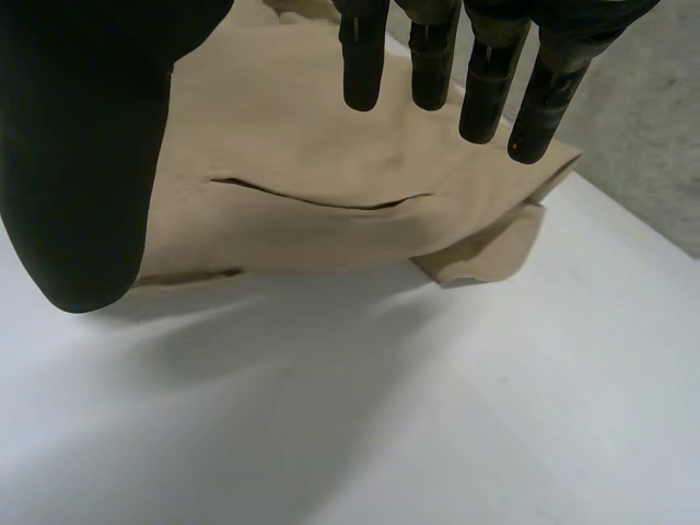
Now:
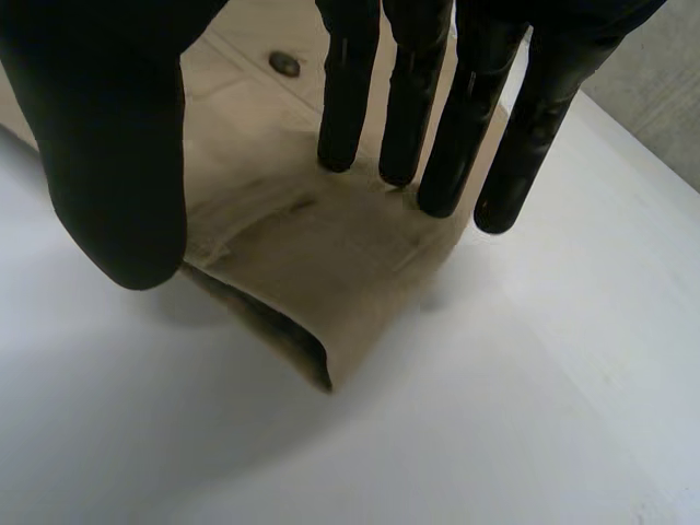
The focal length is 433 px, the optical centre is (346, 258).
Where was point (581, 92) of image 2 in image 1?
hidden
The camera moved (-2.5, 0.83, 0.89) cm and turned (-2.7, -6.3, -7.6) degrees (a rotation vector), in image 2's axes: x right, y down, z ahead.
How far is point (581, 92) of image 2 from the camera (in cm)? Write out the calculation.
Same point in image 1: hidden, so can't triangulate
Depth ≈ 64.6 cm
